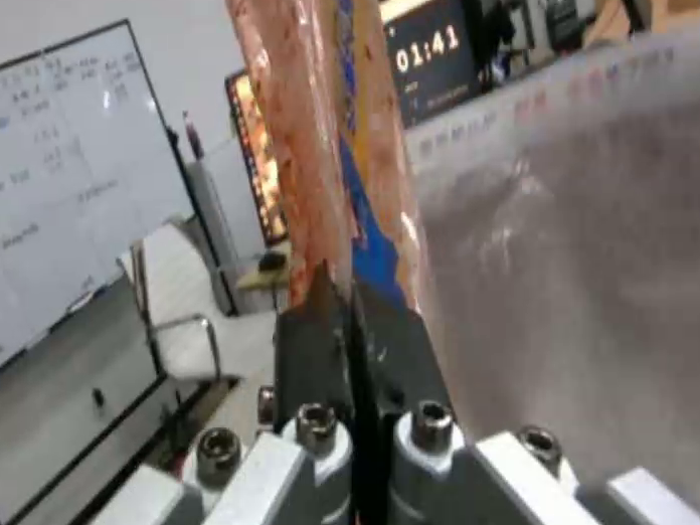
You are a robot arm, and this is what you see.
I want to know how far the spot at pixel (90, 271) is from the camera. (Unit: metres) 2.56 m
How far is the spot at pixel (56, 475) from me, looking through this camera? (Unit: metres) 2.26 m
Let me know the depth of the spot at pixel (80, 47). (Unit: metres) 2.66 m
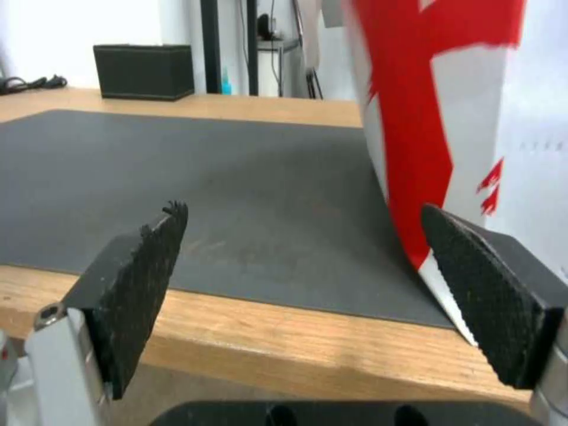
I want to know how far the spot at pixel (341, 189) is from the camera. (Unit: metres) 0.35 m
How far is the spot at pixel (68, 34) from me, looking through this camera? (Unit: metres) 0.83 m
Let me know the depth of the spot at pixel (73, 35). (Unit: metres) 0.83 m
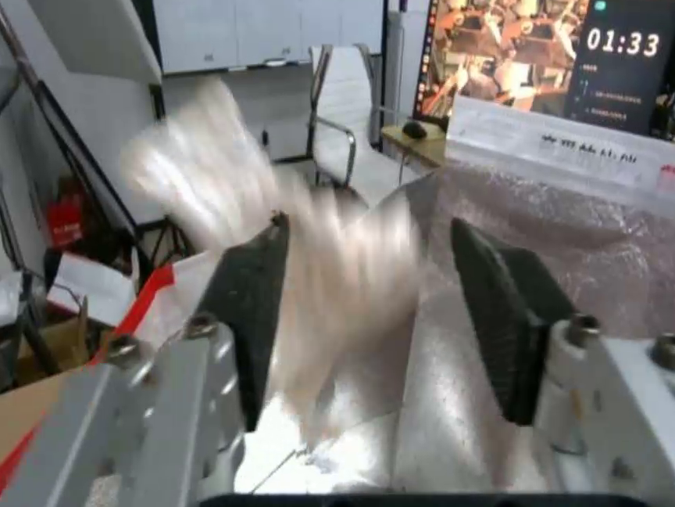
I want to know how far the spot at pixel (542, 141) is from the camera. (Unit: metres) 0.21 m
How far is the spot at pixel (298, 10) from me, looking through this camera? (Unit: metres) 2.64 m
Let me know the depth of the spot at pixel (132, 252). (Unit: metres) 2.20 m
